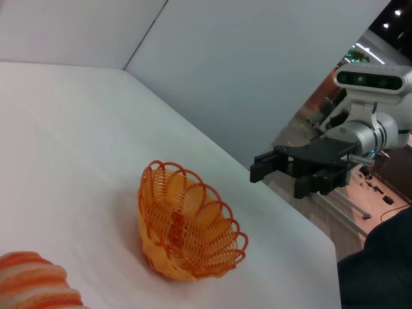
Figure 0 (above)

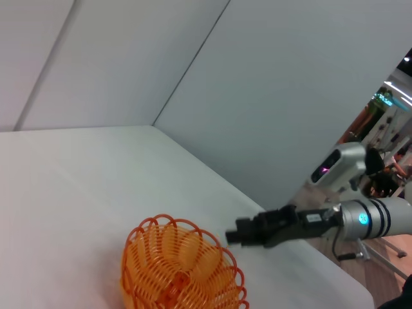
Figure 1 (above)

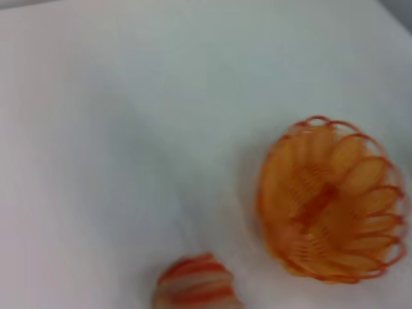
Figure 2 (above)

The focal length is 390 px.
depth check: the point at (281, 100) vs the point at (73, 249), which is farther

Probably the point at (281, 100).

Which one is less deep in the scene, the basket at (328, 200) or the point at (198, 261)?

Pretty sure it's the point at (198, 261).

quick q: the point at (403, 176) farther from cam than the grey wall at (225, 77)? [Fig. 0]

yep

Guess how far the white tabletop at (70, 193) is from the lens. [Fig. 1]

473 millimeters from the camera.

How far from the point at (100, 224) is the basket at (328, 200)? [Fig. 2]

Around 221 millimeters.

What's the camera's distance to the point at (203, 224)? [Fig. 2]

The camera is 329 millimeters from the point at (203, 224).

